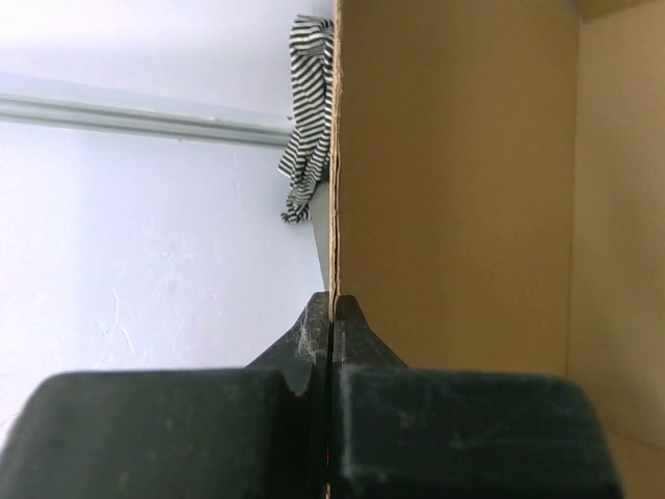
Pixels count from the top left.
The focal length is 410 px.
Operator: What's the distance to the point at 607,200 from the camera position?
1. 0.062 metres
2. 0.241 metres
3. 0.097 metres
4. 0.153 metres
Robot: 2
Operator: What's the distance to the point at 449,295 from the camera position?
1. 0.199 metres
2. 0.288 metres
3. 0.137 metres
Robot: 1
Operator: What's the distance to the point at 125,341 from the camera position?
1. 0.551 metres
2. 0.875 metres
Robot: 1
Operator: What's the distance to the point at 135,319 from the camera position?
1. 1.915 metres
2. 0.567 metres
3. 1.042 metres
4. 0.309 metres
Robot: 2
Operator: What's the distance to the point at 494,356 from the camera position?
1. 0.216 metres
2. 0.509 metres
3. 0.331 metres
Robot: 1
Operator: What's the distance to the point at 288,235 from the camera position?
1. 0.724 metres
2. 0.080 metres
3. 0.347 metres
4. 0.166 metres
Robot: 1
